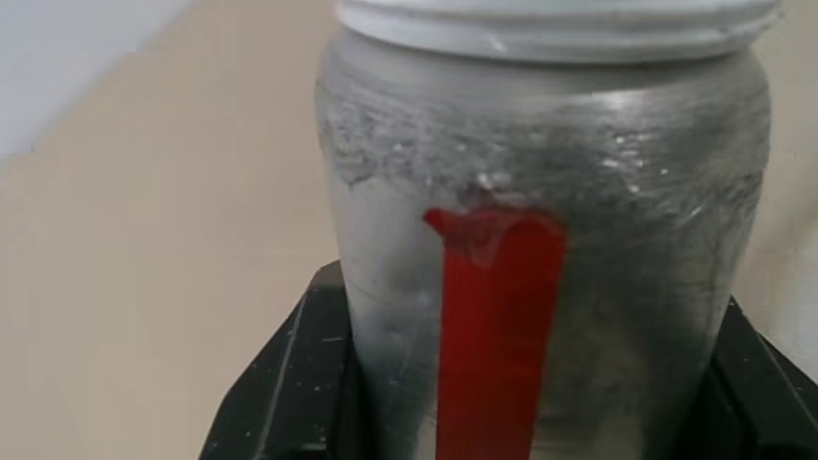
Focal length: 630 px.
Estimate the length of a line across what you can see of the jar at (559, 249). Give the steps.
True size ≈ 3.9 cm
Opposite edges: (339, 245), (740, 254)
Size in pixels = sqrt((740 - 339)^2 + (254 - 245)^2) = 401 px
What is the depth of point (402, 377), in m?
0.064
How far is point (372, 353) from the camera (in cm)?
6.6
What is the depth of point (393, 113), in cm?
5.6
